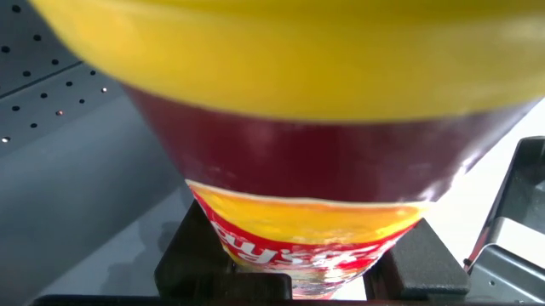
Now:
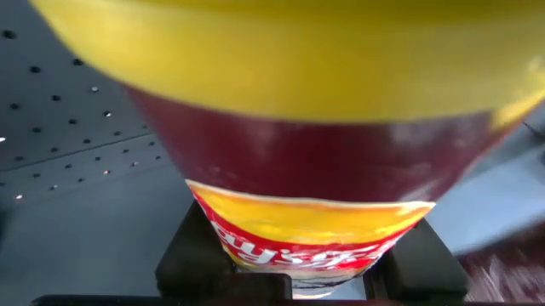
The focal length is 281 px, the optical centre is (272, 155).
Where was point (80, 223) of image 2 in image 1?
[49, 160]
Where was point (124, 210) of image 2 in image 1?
[88, 139]
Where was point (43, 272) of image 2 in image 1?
[31, 202]
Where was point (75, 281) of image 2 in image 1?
[65, 199]
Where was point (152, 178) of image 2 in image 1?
[104, 111]
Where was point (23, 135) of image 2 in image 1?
out of view
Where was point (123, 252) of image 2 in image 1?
[100, 167]
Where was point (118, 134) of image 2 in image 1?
[57, 63]
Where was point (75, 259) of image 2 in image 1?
[57, 185]
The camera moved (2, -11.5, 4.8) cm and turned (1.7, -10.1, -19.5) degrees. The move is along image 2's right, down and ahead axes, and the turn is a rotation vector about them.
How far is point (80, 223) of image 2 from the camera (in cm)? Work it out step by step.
Same point in image 1: (49, 160)
Lens distortion: small
Without the rotation = (49, 160) rotated by (-1.7, 10.1, 19.5) degrees = (128, 109)
Disparity in y = 109 - 223 = -114 px
Pixels from centre = 109 - 155 = -46 px
Depth = (focal length * move down - pixels from centre * move ahead) / disparity = (281 * (-11.5) - (-46) * 4.8) / (-114) = (-3231.5 - (-220.8)) / (-114) = -3010.7 / (-114) = 26.4 cm
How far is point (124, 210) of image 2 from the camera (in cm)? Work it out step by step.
Same point in image 1: (88, 139)
Lens distortion: small
Without the rotation = (88, 139) rotated by (-1.7, 10.1, 19.5) degrees = (164, 101)
Disparity in y = 101 - 210 = -109 px
Pixels from centre = 101 - 155 = -54 px
Depth = (focal length * move down - pixels from centre * move ahead) / disparity = (281 * (-11.5) - (-54) * 4.8) / (-109) = (-3231.5 - (-259.2)) / (-109) = -2972.3 / (-109) = 27.3 cm
